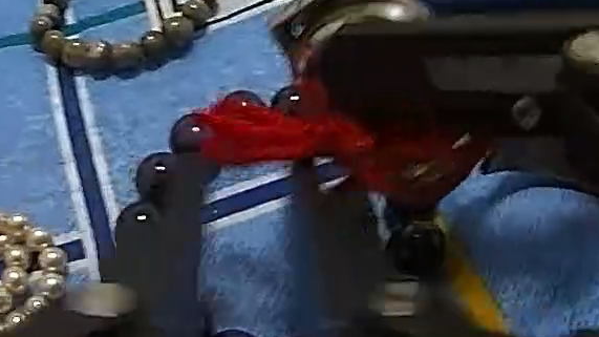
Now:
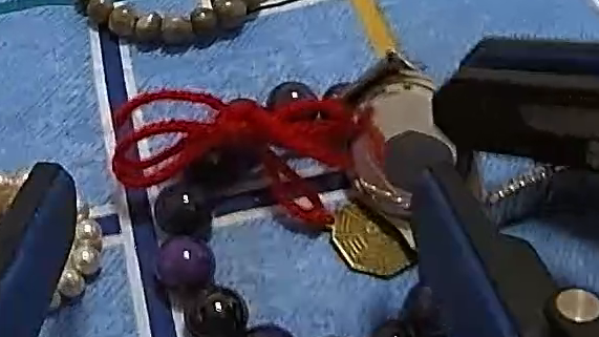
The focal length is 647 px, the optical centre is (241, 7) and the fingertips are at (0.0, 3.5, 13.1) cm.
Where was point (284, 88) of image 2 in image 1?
[233, 99]
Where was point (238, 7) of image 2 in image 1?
[186, 26]
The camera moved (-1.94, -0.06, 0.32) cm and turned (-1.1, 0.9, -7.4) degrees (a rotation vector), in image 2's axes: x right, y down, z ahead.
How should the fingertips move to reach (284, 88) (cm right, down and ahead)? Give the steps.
In image 1: (233, 99)
Lens distortion: small
Corrected for the turn = (233, 99) rotated by (1.1, -0.9, 7.4) degrees = (212, 84)
Parallax in x = 212 - 284 = -72 px
Pixels from centre = 212 - 241 = -29 px
Depth = (focal length * move right - pixels from centre * move ahead) / parallax = (647 * (-1.94) - (-29) * 0.32) / (-72) = (-1255.18 - (-9.28)) / (-72) = -1245.9 / (-72) = 17.3 cm
Right of the camera = (x - centre x) * depth / focal length = (284 - 241) * 17.3 / 647 = 1.1 cm
Down from the camera = (y - centre y) * depth / focal length = (88 - 7) * 17.3 / 647 = 2.2 cm
Offset = (right, down, depth) - fingertips = (1.1, 2.2, 17.3) - (0.0, 3.5, 13.1) = (1.1, -1.3, 4.2) cm
Would closing now pinch that exact spot? no
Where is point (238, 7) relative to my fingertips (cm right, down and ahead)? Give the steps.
In image 1: (186, 26)
Lens distortion: small
Corrected for the turn = (186, 26) rotated by (1.1, -0.9, 7.4) degrees = (175, 6)
Parallax in x = 175 - 238 = -63 px
Pixels from centre = 175 - 241 = -66 px
Depth = (focal length * move right - pixels from centre * move ahead) / parallax = (647 * (-1.94) - (-66) * 0.32) / (-63) = (-1255.18 - (-21.12)) / (-63) = -1234.06 / (-63) = 19.6 cm
Right of the camera = (x - centre x) * depth / focal length = (238 - 241) * 19.6 / 647 = -0.1 cm
Down from the camera = (y - centre y) * depth / focal length = (7 - 7) * 19.6 / 647 = 0.0 cm
Offset = (right, down, depth) - fingertips = (-0.1, 0.0, 19.6) - (0.0, 3.5, 13.1) = (-0.1, -3.5, 6.5) cm
Would closing now pinch that exact spot? no
